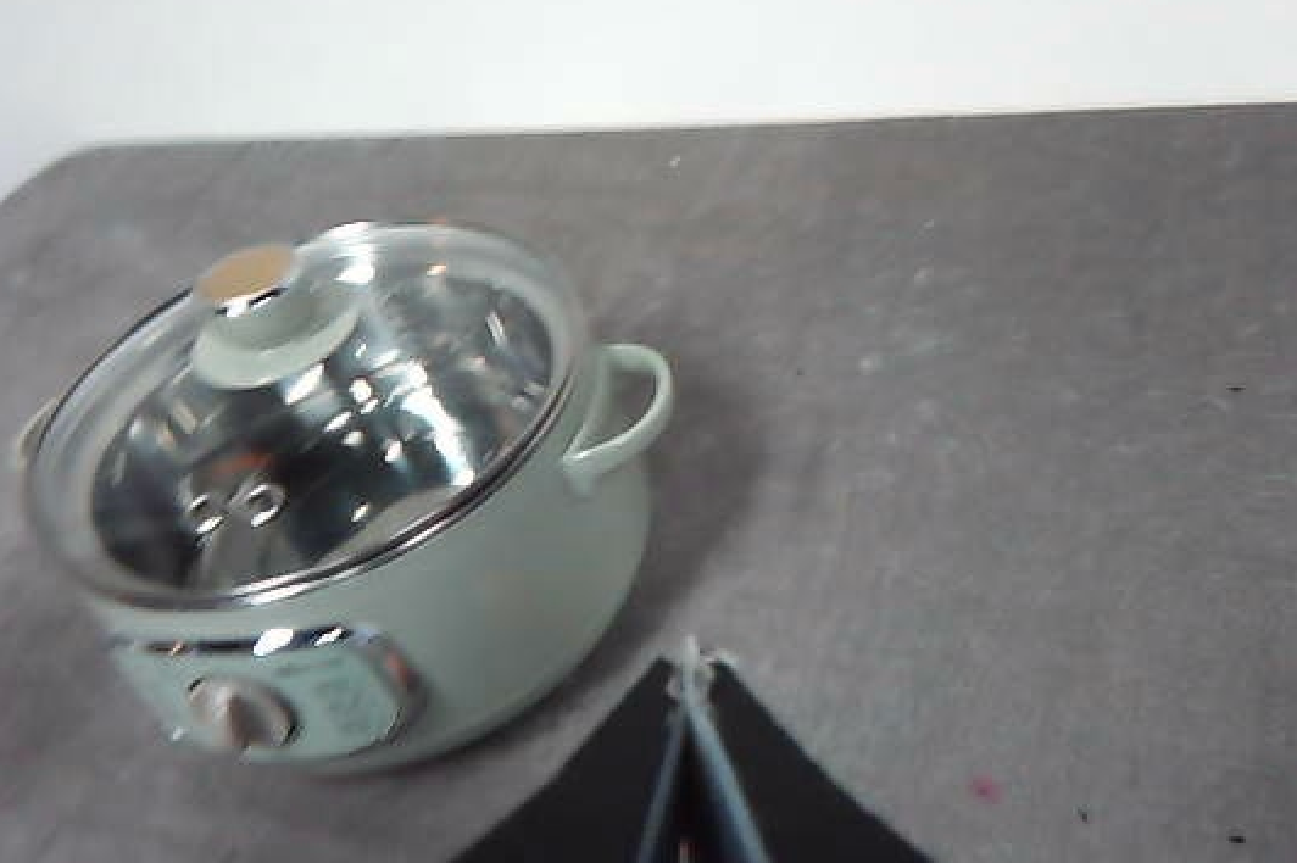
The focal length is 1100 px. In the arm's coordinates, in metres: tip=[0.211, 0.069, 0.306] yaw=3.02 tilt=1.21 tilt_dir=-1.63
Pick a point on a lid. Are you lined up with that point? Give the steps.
Lid: pixel (293, 422)
Going straight down, the gripper lands: below the image
Error right in the image ~ -0.223 m
Error up in the image ~ 0.313 m
Image right, in the arm's axes = (cos(yaw), sin(yaw)) = (cos(3.02), sin(3.02)) = (-0.993, 0.121)
Image up, in the arm's axes = (-sin(yaw), cos(yaw)) = (-0.121, -0.993)
Move = error right * image right + error up * image up = -0.223 * (-0.993, 0.121) + 0.313 * (-0.121, -0.993) = (0.184, -0.338) m
New position = tip + move = (0.211, 0.069) + (0.184, -0.338) = (0.395, -0.269) m
Distance to move = sqrt(0.184**2 + (-0.338)**2) = 0.385 m
Lined up (within 0.02 m)? 0.385 >= 0.02, so no
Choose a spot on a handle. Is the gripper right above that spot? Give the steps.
Handle: pixel (586, 461)
Going straight down, the gripper lands: below the image
Error right in the image ~ -0.072 m
Error up in the image ~ 0.237 m
Image right, in the arm's axes = (cos(yaw), sin(yaw)) = (cos(3.02), sin(3.02)) = (-0.993, 0.121)
Image up, in the arm's axes = (-sin(yaw), cos(yaw)) = (-0.121, -0.993)
Move = error right * image right + error up * image up = -0.072 * (-0.993, 0.121) + 0.237 * (-0.121, -0.993) = (0.043, -0.244) m
New position = tip + move = (0.211, 0.069) + (0.043, -0.244) = (0.254, -0.175) m
Distance to move = sqrt(0.043**2 + (-0.244)**2) = 0.248 m
Lined up (within 0.02 m)? 0.248 >= 0.02, so no
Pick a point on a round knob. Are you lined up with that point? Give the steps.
Round knob: pixel (245, 715)
Going straight down, the gripper lands: below the image
Error right in the image ~ -0.199 m
Error up in the image ~ 0.156 m
Image right, in the arm's axes = (cos(yaw), sin(yaw)) = (cos(3.02), sin(3.02)) = (-0.993, 0.121)
Image up, in the arm's axes = (-sin(yaw), cos(yaw)) = (-0.121, -0.993)
Move = error right * image right + error up * image up = -0.199 * (-0.993, 0.121) + 0.156 * (-0.121, -0.993) = (0.179, -0.179) m
New position = tip + move = (0.211, 0.069) + (0.179, -0.179) = (0.390, -0.110) m
Distance to move = sqrt(0.179**2 + (-0.179)**2) = 0.253 m
Lined up (within 0.02 m)? 0.253 >= 0.02, so no
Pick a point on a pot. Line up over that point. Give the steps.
Pot: pixel (342, 498)
Going straight down, the gripper lands: below the image
Error right in the image ~ -0.217 m
Error up in the image ~ 0.312 m
Image right, in the arm's axes = (cos(yaw), sin(yaw)) = (cos(3.02), sin(3.02)) = (-0.993, 0.121)
Image up, in the arm's axes = (-sin(yaw), cos(yaw)) = (-0.121, -0.993)
Move = error right * image right + error up * image up = -0.217 * (-0.993, 0.121) + 0.312 * (-0.121, -0.993) = (0.178, -0.336) m
New position = tip + move = (0.211, 0.069) + (0.178, -0.336) = (0.389, -0.267) m
Distance to move = sqrt(0.178**2 + (-0.336)**2) = 0.380 m
Lined up already (within 0.02 m)? 0.380 >= 0.02, so no
